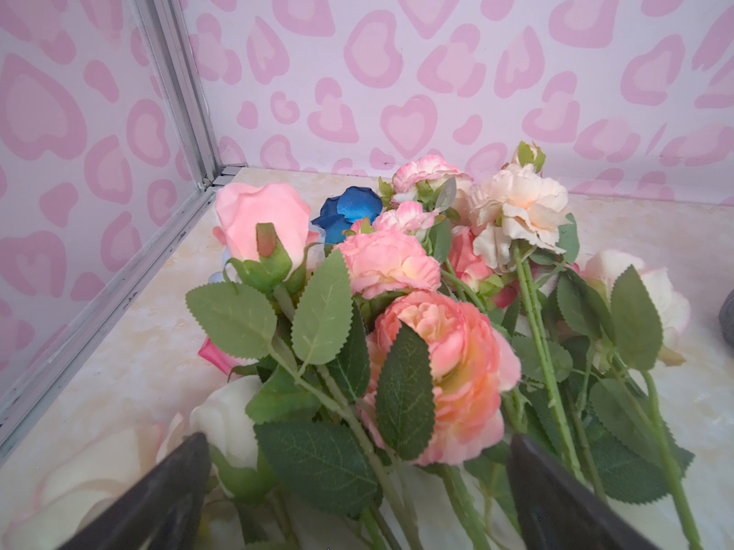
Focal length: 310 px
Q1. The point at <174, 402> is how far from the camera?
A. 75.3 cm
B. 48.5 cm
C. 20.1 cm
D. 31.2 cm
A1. C. 20.1 cm

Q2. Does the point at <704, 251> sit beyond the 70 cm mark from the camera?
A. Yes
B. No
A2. B. No

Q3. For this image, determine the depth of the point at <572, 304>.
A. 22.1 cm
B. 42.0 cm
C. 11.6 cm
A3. A. 22.1 cm

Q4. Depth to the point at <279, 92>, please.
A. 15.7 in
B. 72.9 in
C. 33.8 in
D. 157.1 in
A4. A. 15.7 in

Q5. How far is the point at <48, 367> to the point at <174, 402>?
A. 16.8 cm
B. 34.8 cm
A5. A. 16.8 cm

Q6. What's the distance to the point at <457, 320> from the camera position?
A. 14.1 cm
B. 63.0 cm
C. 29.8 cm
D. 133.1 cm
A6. A. 14.1 cm

